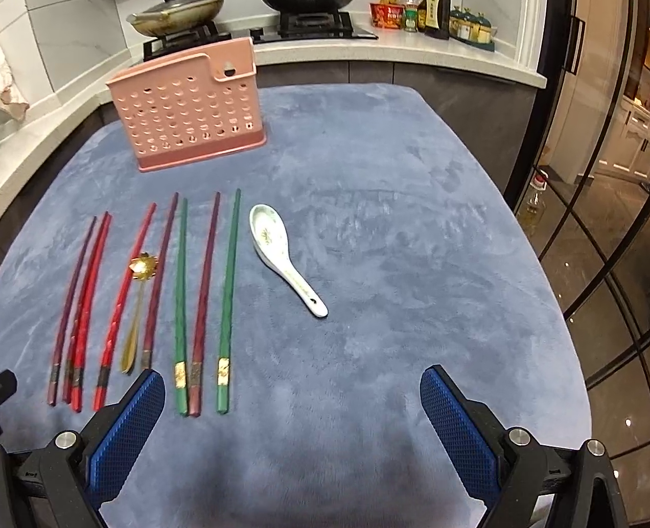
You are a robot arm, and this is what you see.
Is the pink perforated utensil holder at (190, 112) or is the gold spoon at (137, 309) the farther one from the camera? The pink perforated utensil holder
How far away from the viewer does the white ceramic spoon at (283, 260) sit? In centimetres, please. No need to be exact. 26 cm
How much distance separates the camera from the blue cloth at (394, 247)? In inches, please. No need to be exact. 11 in
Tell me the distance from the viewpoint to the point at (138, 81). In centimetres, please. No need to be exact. 28 cm
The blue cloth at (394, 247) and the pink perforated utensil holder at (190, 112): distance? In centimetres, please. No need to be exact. 29 cm
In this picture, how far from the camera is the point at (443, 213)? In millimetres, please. 314 mm
